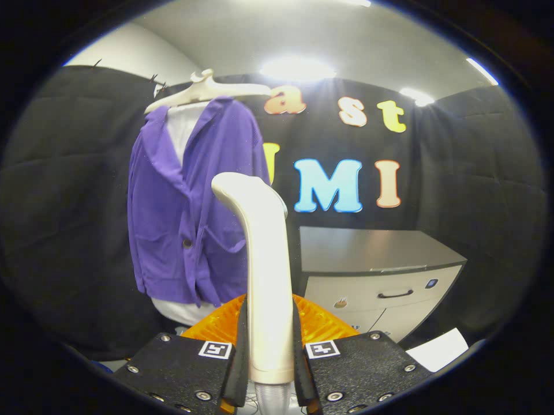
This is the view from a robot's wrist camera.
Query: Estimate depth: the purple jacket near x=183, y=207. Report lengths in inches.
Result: 14.8
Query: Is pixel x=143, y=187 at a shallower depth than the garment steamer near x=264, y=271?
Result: No.
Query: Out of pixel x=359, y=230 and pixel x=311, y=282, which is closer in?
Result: pixel x=311, y=282
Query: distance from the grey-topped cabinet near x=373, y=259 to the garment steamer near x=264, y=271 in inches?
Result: 15.4
